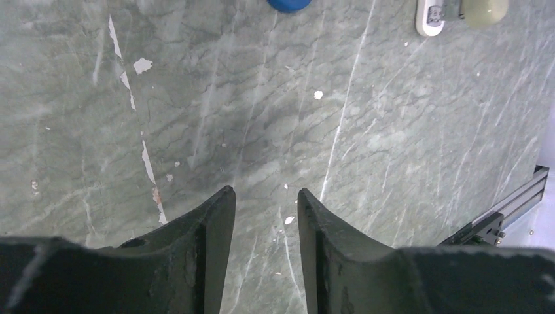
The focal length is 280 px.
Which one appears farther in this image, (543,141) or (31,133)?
(543,141)

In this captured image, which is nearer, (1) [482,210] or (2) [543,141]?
(1) [482,210]

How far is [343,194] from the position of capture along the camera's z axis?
24.1 centimetres

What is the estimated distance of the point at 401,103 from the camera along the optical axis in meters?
0.249

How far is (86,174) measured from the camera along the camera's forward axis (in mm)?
137

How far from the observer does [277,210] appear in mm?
207

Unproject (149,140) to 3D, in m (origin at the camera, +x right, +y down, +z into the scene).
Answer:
(-0.067, -0.010, 0.148)

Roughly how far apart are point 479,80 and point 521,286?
14.05 inches

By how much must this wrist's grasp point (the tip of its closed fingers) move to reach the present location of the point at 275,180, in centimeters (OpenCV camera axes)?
(0.5, -0.2, 5.0)

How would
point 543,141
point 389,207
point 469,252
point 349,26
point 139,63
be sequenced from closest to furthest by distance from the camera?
point 469,252
point 139,63
point 349,26
point 389,207
point 543,141

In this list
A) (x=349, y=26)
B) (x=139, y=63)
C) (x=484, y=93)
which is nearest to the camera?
(x=139, y=63)

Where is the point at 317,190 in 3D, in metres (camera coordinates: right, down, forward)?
(0.032, 0.025, 0.223)

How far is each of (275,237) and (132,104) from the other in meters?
0.133

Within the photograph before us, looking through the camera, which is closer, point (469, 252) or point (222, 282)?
point (469, 252)

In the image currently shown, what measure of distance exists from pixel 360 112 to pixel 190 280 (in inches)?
7.47

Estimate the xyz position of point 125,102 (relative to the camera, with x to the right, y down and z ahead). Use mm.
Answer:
(-74, -28, 137)

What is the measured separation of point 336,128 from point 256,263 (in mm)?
118

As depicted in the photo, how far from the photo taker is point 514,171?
444 mm

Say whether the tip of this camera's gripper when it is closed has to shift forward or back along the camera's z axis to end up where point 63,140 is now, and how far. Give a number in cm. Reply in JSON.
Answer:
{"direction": "back", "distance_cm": 2.1}

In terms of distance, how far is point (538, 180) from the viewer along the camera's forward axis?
0.522m

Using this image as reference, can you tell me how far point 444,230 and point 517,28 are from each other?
0.255 meters

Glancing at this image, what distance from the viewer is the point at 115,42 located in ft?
0.422

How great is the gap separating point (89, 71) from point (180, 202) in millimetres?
81

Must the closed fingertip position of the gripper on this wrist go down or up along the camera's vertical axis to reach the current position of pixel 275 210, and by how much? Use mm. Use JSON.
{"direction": "down", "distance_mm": 21}

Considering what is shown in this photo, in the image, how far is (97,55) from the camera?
127mm

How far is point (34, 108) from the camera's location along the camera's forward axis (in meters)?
0.120

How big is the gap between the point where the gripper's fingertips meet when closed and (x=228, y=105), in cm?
5.6
